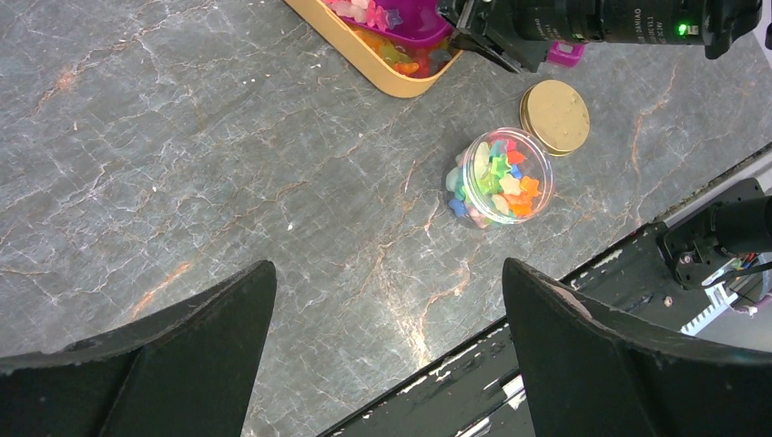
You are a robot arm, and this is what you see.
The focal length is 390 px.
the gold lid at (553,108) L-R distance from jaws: right by 0.178 meters
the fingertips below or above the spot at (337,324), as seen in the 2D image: above
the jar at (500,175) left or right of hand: right
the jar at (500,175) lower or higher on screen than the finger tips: higher
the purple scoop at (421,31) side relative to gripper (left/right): right
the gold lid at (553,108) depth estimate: 0.422 meters
